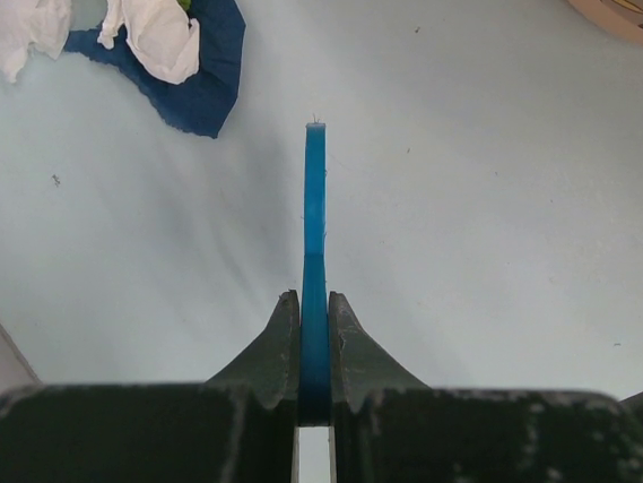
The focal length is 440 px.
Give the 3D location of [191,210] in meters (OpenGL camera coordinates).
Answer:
(-0.088, 0.021, -0.298)

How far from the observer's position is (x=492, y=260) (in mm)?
283

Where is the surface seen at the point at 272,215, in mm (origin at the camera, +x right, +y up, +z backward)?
(-32, 17, -293)

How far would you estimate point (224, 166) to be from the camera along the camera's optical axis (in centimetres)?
29.0

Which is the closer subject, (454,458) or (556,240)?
(454,458)

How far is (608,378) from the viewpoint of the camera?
0.289 metres

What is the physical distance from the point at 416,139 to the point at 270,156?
0.093 metres

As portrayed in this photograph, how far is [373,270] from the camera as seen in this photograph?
29.2 centimetres

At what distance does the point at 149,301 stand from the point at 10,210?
0.388 ft

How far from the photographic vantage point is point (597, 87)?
0.259 m

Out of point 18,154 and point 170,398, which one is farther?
point 18,154

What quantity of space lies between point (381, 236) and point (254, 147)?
10.0cm

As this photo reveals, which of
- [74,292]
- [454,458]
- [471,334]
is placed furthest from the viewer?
[74,292]

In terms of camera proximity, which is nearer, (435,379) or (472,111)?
(472,111)

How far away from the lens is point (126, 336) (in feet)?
1.047

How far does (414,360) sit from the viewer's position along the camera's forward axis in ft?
0.987

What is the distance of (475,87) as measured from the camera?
0.871 feet

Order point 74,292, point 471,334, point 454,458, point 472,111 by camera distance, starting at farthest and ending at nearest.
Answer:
1. point 74,292
2. point 471,334
3. point 472,111
4. point 454,458

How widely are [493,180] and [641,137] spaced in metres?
0.089

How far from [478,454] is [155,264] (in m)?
0.300

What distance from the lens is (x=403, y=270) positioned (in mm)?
290

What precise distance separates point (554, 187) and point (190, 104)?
23.2 centimetres

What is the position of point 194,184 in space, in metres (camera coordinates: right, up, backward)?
(-0.084, 0.038, -0.294)
